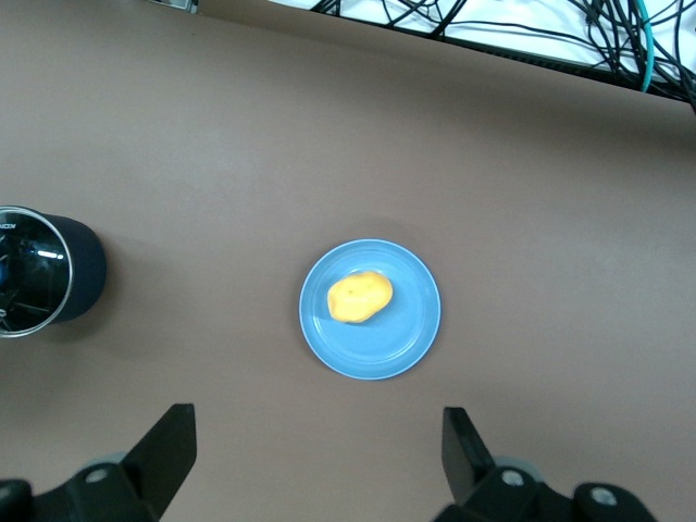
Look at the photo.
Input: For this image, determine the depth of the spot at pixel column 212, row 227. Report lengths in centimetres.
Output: 62.6 centimetres.
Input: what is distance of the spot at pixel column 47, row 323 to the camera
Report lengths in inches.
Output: 21.5 inches.
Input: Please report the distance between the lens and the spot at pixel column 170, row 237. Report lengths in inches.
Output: 24.7 inches.
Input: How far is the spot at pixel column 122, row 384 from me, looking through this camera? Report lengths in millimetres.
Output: 631 millimetres.
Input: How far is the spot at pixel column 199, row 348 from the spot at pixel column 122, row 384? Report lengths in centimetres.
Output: 13.2 centimetres.
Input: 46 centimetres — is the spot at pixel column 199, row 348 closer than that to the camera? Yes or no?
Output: No.
